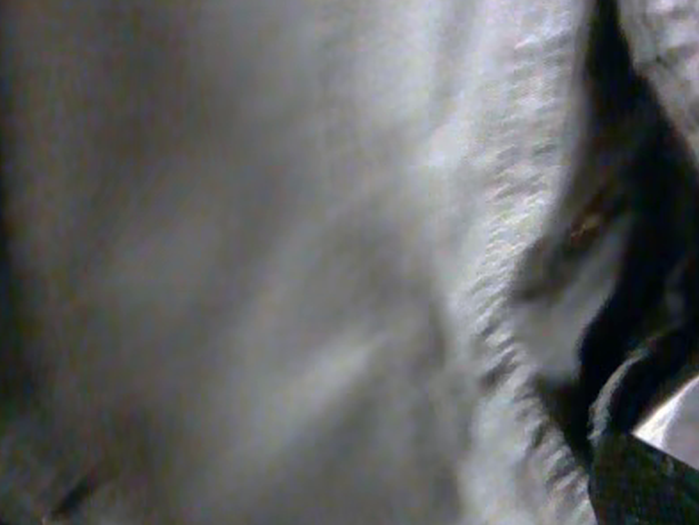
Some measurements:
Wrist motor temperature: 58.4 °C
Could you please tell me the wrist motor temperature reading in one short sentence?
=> The wrist motor temperature is 58.4 °C.
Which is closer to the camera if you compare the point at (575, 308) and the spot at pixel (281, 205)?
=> the spot at pixel (281, 205)
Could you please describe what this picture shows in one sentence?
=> The picture shows a blurry close-up of grey fabric with a puckered seam, next to dark, shadowy folds on the right.
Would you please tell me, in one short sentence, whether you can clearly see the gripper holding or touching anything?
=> No, the gripper can't be clearly made out, so I can't see it holding or touching anything.
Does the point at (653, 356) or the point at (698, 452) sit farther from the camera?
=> the point at (698, 452)
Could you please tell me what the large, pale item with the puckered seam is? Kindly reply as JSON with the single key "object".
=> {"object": "grey cloth"}
